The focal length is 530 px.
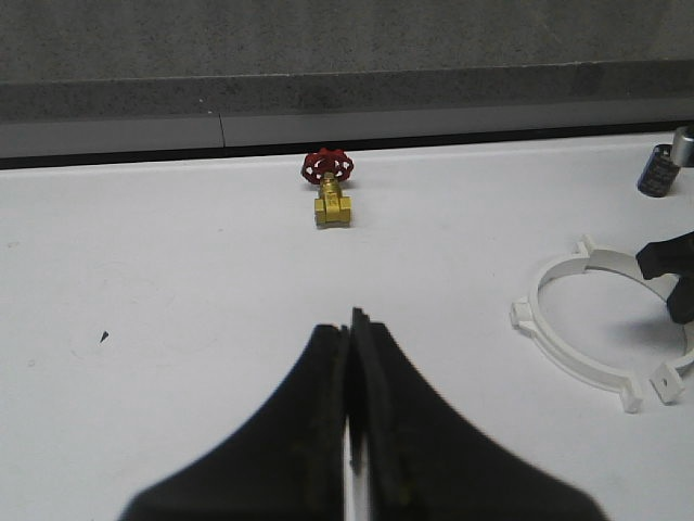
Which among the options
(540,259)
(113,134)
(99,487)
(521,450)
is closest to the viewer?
(99,487)

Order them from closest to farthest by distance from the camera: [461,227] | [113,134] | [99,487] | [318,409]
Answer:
[318,409] → [99,487] → [461,227] → [113,134]

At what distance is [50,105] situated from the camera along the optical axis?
517mm

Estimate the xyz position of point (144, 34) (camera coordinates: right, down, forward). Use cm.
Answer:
(-22.0, -21.8, 57.9)

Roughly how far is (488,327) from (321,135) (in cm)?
28.4

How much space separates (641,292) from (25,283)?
51.6cm

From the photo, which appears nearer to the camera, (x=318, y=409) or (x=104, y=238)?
(x=318, y=409)

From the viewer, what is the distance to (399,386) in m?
0.091

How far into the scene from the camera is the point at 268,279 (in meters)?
0.457

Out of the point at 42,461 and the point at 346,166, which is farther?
the point at 346,166

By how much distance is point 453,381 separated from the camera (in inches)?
15.23

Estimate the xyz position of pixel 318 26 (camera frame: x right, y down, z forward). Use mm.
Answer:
(-33, -236, 602)

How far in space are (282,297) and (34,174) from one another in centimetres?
31.8

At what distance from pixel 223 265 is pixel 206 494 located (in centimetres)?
42.1

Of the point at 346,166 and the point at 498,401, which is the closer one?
the point at 498,401

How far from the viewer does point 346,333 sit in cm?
12.1

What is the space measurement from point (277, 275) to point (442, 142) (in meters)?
0.266

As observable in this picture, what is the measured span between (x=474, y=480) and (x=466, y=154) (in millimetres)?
555

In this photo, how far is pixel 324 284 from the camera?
0.454 meters

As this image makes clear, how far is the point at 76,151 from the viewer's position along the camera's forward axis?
0.568 metres

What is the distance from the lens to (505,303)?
44.0 centimetres

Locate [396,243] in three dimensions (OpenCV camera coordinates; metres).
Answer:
(0.045, 0.007, 0.491)

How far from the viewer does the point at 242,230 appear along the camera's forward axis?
50.1 centimetres
